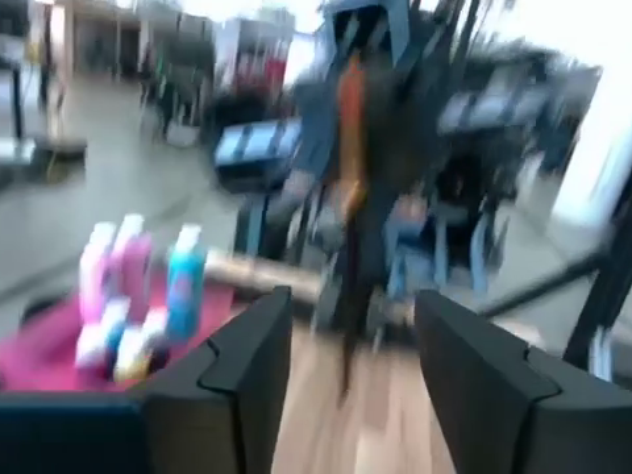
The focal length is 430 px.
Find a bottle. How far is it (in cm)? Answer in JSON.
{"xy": [187, 261], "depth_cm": 58.0}
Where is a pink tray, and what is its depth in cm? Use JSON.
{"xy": [46, 354], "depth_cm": 52.7}
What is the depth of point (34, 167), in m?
3.805
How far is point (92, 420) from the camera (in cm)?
3.5
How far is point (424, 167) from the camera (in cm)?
20.4
